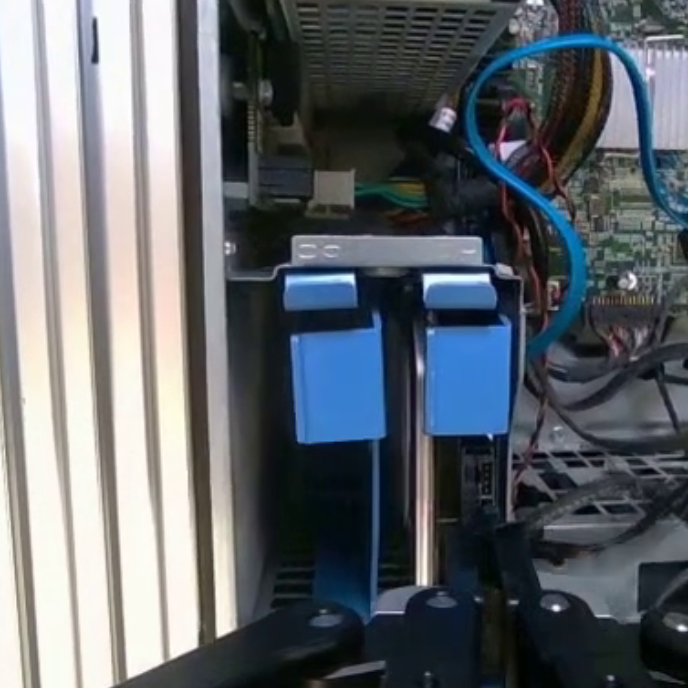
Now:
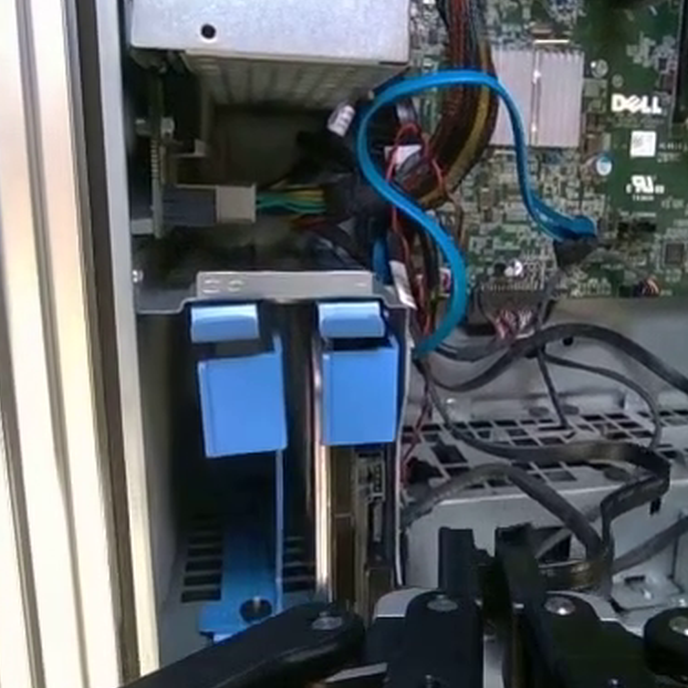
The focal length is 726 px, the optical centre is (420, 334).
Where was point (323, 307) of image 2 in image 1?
[428, 277]
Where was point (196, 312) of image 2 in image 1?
[290, 279]
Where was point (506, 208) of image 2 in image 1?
[618, 217]
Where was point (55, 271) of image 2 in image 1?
[155, 284]
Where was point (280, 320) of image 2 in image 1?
[379, 296]
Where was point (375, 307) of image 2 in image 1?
[484, 278]
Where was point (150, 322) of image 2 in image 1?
[242, 292]
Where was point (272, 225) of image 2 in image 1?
[372, 219]
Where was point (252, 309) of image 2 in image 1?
[351, 277]
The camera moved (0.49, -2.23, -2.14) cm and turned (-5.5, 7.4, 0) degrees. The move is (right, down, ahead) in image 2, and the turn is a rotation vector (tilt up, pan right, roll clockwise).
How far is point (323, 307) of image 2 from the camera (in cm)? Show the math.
In image 1: (428, 277)
Lens distortion: small
Corrected for the turn = (428, 277) rotated by (5.5, -7.4, 0) degrees = (333, 205)
Parallax in y = 205 - 307 = -102 px
Pixels from centre = 205 - 334 = -129 px
Depth = (focal length · move down - pixels from centre · move ahead) / parallax = (726 · (-2.23) - (-129) · (-2.14)) / (-102) = (-1618.98 - 276.06) / (-102) = -1895.04 / (-102) = 18.6 cm
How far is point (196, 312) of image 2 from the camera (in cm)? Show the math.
In image 1: (290, 279)
Lens distortion: small
Corrected for the turn = (290, 279) rotated by (5.5, -7.4, 0) degrees = (188, 205)
Parallax in y = 205 - 312 = -107 px
Pixels from centre = 205 - 334 = -129 px
Depth = (focal length · move down - pixels from centre · move ahead) / parallax = (726 · (-2.23) - (-129) · (-2.14)) / (-107) = (-1618.98 - 276.06) / (-107) = -1895.04 / (-107) = 17.7 cm
